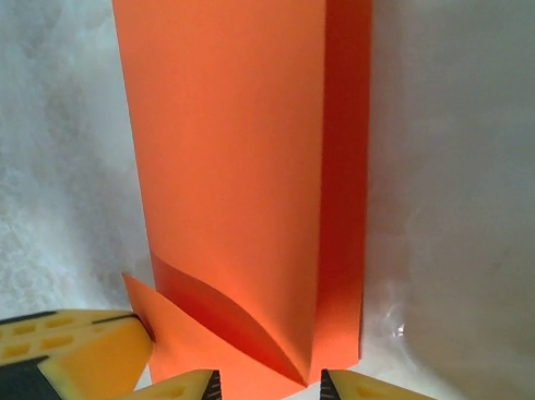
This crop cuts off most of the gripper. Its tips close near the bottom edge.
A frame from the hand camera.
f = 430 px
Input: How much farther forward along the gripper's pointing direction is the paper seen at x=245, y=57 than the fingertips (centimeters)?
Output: 3 cm
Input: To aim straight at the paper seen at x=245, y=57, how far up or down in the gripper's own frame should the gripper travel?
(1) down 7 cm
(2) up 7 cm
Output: 2
